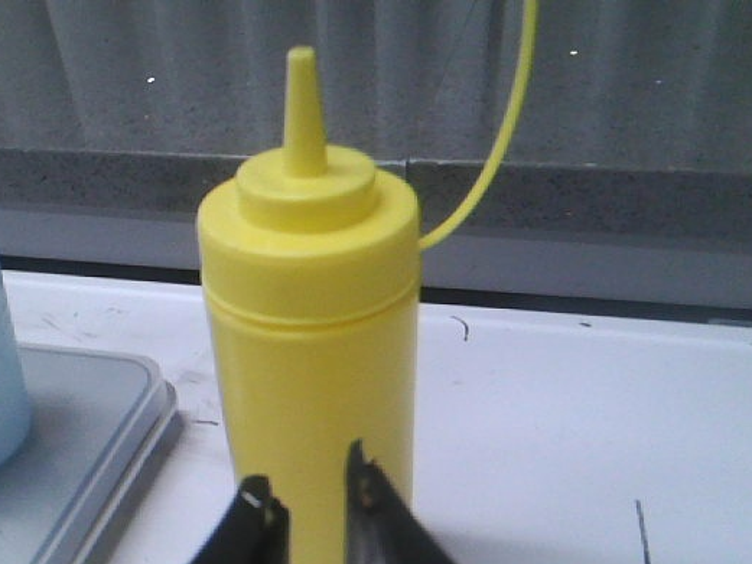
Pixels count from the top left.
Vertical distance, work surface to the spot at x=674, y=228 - 0.06 m
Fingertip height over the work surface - 0.15 m
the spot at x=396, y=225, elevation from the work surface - 0.16 m
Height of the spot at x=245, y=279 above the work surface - 0.15 m
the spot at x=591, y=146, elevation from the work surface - 0.09 m
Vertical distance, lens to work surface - 0.24 m
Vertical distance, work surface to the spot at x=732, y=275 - 0.03 m
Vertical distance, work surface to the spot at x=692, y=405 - 0.00 m
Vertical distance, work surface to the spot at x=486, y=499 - 0.00 m
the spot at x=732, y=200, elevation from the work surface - 0.08 m
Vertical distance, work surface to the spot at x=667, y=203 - 0.07 m
